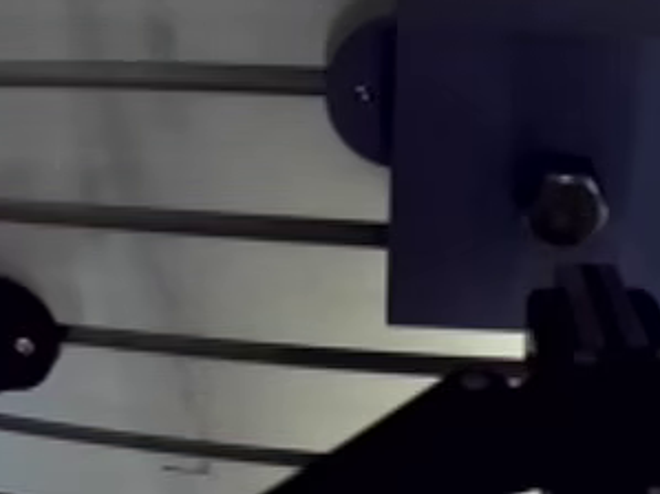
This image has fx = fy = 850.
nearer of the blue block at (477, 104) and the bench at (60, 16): the blue block
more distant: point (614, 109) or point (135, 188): point (135, 188)
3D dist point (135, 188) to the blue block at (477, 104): 5.5 inches
